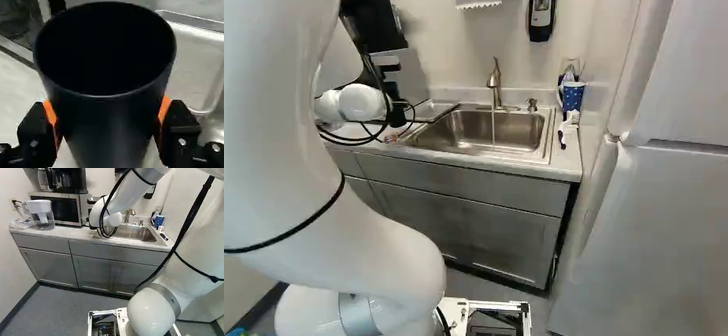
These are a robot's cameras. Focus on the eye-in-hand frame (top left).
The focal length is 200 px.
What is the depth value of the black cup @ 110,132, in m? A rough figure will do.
0.11 m.
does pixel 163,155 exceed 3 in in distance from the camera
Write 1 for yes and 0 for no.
1
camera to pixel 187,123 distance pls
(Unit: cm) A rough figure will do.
13 cm.
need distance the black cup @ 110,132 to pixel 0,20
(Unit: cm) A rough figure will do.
37 cm.
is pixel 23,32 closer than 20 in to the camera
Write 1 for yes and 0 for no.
1
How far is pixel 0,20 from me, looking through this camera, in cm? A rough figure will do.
37 cm.
